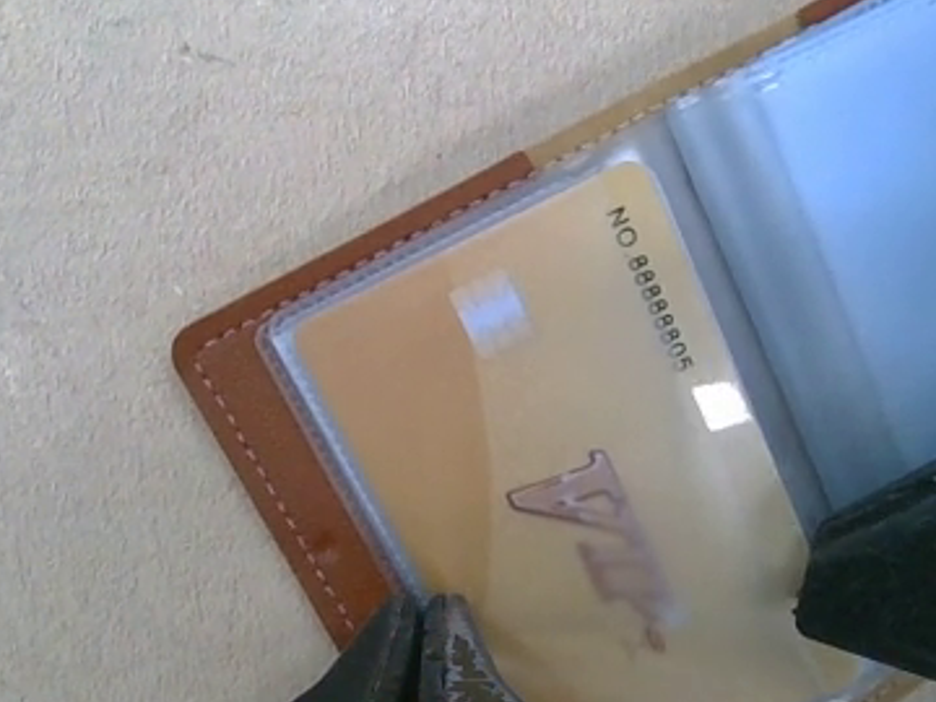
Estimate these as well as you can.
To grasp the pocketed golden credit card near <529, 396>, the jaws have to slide right.
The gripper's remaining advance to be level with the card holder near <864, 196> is 1.9in.
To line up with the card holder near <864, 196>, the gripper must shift right.
